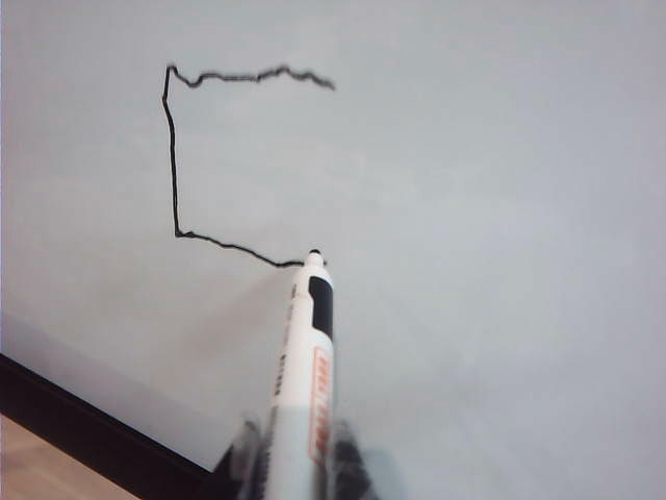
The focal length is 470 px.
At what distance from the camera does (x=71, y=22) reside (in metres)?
0.221

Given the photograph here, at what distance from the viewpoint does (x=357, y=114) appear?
177 mm

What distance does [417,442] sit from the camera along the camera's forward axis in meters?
0.227

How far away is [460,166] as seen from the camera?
0.167 metres

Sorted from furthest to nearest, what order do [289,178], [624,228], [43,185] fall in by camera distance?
[43,185] > [289,178] > [624,228]

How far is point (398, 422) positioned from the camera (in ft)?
0.750

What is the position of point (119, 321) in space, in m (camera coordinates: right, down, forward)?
(-0.141, 0.047, 0.304)

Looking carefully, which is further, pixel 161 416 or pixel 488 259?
pixel 161 416

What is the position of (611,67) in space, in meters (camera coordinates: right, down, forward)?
(0.078, -0.052, 0.136)

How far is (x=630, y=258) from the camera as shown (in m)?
0.154

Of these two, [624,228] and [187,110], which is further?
[187,110]

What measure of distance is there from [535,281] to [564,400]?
5.1cm

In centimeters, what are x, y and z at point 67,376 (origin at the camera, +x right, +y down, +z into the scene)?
(-21.0, 9.9, 36.8)

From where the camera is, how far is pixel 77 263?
0.298 metres

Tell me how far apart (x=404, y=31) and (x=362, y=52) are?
0.054 ft

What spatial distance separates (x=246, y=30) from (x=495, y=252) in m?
0.127

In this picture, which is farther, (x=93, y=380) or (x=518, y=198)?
(x=93, y=380)

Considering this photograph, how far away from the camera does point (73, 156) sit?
259 mm

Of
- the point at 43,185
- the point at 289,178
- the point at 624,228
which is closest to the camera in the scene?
the point at 624,228

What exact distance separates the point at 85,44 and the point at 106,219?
0.092 meters

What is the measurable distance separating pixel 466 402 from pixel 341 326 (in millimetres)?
64

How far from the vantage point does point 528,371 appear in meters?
0.186

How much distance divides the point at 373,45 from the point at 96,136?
0.160 m
